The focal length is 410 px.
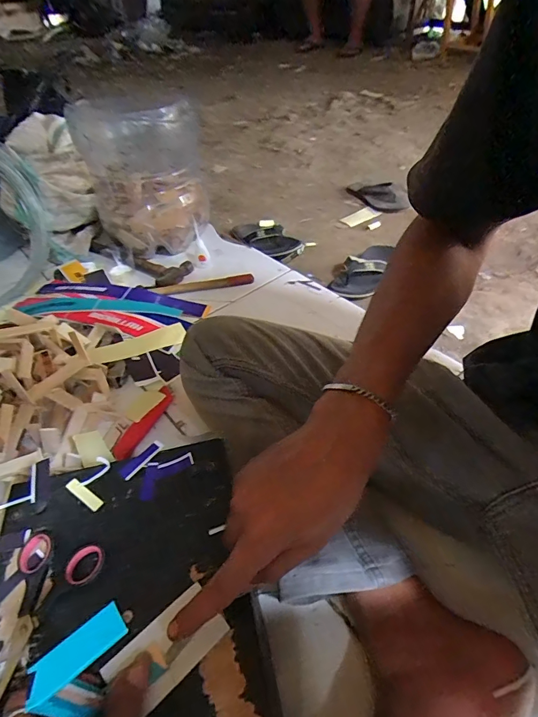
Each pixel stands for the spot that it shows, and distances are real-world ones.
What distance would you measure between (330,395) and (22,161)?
0.792 meters

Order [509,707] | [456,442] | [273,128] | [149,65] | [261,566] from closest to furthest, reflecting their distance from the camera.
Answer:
1. [261,566]
2. [509,707]
3. [456,442]
4. [273,128]
5. [149,65]

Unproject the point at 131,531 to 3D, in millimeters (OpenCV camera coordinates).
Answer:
(-118, 149, 354)

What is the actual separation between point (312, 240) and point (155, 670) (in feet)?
3.541

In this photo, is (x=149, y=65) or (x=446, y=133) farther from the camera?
(x=149, y=65)

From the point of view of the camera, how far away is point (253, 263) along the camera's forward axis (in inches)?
34.35

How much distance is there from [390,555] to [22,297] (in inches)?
31.73

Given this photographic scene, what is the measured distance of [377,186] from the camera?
1417 mm

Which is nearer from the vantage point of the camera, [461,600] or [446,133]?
[446,133]

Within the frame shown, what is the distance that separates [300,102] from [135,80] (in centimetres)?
79.5

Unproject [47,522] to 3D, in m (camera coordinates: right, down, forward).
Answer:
(-0.195, 0.144, 0.362)

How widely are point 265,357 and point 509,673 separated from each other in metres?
0.358

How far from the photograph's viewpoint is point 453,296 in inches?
14.35

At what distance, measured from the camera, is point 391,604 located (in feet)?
1.239

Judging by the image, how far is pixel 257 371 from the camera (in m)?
0.495

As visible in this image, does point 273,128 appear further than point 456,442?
Yes

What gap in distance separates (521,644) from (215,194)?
145.2 cm

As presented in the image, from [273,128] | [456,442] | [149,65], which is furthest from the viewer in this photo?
[149,65]

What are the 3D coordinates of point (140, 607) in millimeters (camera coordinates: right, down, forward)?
(-98, 190, 313)

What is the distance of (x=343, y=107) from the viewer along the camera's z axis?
6.767ft

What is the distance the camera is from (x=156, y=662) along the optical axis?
28.5 cm

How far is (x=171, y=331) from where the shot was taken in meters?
0.701

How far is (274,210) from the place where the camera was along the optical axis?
1367 millimetres
